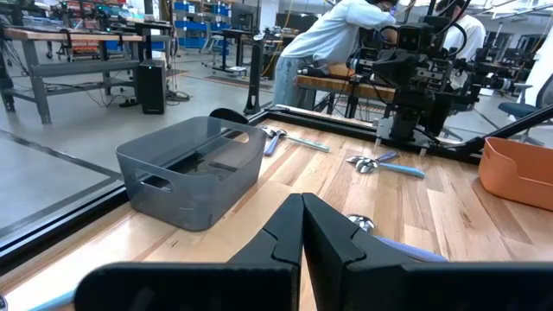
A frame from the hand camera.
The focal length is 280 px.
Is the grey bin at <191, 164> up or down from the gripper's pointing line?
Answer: down
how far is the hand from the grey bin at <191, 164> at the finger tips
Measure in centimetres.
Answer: 41.1
